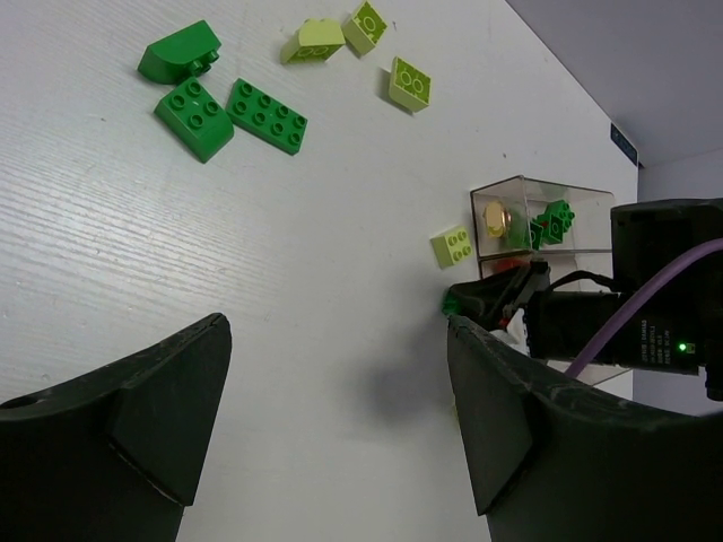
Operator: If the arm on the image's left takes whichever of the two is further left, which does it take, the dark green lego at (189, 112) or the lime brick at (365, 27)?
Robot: the dark green lego
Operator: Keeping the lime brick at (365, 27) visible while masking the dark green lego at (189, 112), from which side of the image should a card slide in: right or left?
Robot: left
